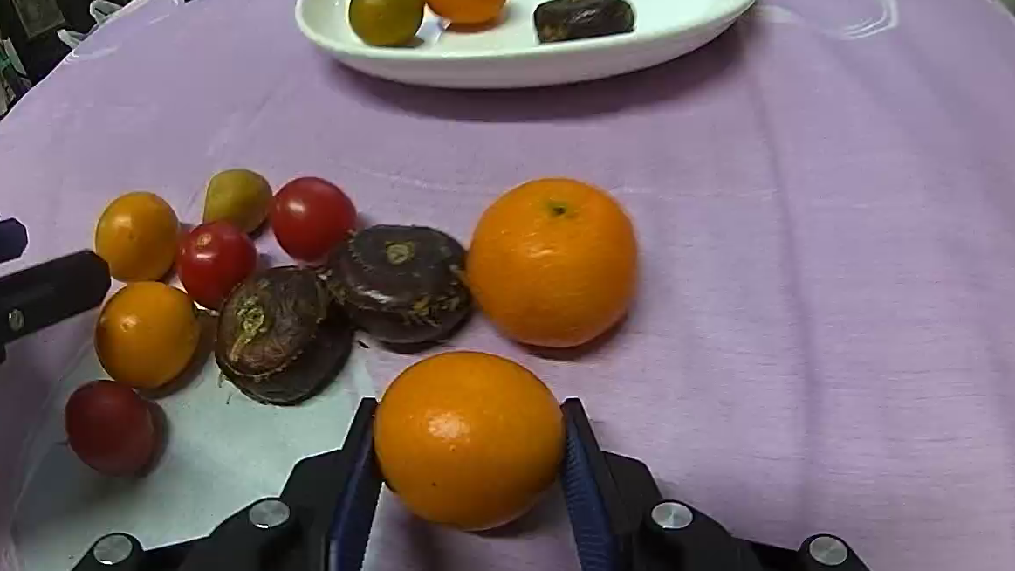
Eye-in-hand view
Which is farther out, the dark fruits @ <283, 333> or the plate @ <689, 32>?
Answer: plate
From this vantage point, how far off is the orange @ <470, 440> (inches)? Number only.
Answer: 3.8
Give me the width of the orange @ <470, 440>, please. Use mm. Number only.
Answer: 38
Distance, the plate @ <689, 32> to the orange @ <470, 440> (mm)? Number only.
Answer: 172
